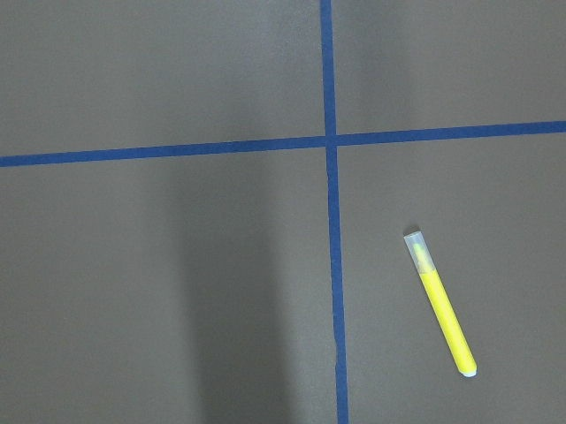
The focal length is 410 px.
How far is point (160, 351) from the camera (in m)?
0.392
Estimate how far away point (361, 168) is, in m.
0.370
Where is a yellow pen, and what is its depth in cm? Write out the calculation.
Pixel: (427, 271)
Edges: (411, 233), (471, 377)
Span in the image = √((471 - 411)² + (377 - 233)²) = 156 px
Physical span ≈ 13.6 cm
Depth = focal length · physical span / span in the image = 410 · 13.6 / 156 = 35.7 cm
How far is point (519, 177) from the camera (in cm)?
35.8
